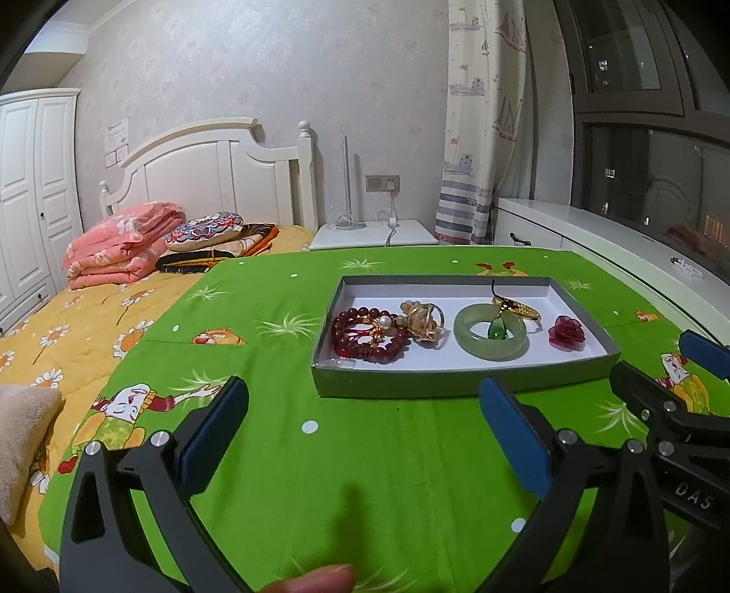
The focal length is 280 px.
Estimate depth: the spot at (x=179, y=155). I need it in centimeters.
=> Roughly 118.3 centimeters.
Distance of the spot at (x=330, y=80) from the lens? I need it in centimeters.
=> Somewhere near 110.2 centimeters.
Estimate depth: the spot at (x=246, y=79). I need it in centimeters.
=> Close to 105.6 centimeters.
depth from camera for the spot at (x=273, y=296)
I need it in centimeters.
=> 38.1 centimeters, roughly.
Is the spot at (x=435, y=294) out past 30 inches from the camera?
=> No
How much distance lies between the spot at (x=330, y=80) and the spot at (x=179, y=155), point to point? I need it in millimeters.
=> Around 924 millimeters, point to point.
